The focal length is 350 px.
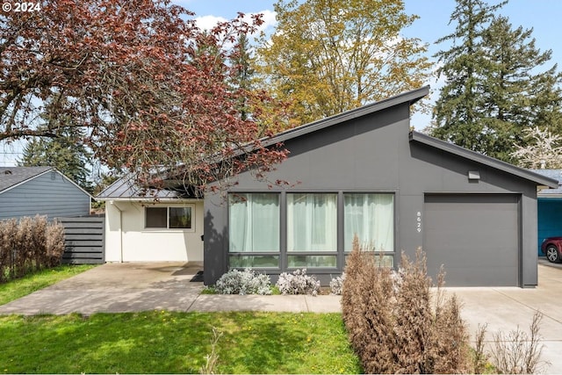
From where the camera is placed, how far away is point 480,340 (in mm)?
3521

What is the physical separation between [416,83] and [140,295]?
57.1 feet

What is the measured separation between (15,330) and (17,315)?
36.0 inches

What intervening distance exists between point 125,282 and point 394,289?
7511 mm

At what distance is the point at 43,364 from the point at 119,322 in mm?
1532

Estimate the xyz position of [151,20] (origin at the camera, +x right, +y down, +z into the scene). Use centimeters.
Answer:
(-198, -255, 535)

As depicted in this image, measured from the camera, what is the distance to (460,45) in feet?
94.7

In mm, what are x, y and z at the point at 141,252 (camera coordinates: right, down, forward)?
(-4979, 2324, 12500)

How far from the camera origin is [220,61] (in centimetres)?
511

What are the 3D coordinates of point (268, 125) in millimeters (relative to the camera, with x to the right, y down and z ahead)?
(-197, -966, 5414)

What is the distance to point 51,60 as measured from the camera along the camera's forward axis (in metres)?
4.10

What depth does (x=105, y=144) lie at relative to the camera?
4750 mm

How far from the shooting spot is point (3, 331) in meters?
5.70

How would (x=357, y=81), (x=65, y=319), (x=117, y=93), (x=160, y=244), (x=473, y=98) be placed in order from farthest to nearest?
1. (x=473, y=98)
2. (x=357, y=81)
3. (x=160, y=244)
4. (x=65, y=319)
5. (x=117, y=93)

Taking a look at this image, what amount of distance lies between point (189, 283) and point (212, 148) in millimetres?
5746

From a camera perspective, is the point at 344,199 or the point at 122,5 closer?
the point at 122,5

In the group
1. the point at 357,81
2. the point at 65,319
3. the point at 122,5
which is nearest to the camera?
the point at 122,5

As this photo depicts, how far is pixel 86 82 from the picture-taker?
416 cm

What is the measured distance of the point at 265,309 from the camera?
22.5ft

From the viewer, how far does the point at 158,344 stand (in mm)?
5164

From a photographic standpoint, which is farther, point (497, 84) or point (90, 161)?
point (497, 84)

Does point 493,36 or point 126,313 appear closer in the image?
point 126,313

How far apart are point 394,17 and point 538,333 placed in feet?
58.8
